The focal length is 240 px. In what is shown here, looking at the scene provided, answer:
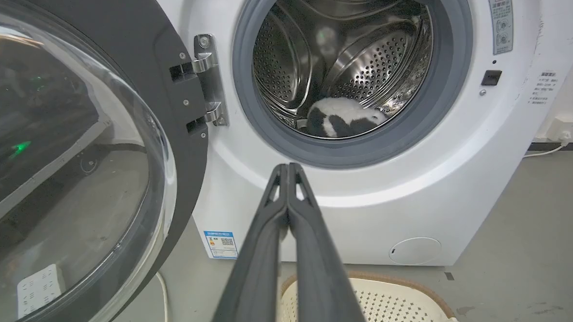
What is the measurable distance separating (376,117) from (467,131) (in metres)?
0.184

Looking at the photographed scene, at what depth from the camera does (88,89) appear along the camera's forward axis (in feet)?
0.619

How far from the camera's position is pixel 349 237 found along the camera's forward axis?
1.722 ft

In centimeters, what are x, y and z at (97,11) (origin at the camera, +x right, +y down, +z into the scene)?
(-17.0, -13.5, 20.0)

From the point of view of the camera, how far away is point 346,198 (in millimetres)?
475

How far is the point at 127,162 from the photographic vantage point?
0.260m

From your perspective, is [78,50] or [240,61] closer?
[78,50]

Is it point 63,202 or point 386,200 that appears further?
point 386,200

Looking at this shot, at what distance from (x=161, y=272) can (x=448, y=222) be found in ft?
2.274

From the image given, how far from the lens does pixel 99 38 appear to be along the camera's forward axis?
0.208 meters

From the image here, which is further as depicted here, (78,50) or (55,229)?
(55,229)

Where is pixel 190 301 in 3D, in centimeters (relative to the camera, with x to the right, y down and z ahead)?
(-22.7, 33.1, 56.2)

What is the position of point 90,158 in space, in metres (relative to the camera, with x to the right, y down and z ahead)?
(-0.201, -0.002, 0.237)

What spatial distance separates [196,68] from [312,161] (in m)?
0.245

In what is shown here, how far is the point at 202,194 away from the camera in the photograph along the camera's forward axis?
0.478 m

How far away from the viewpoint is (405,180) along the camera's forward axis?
1.454 ft

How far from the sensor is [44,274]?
25.2 cm

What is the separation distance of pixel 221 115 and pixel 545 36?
0.459m

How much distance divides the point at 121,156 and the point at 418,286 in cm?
50.1

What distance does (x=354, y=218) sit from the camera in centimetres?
48.9

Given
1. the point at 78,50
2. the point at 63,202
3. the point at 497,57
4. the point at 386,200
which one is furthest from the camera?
the point at 386,200

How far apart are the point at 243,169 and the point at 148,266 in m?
0.231

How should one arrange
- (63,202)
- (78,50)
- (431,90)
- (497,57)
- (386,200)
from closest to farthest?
(78,50) → (63,202) → (497,57) → (431,90) → (386,200)
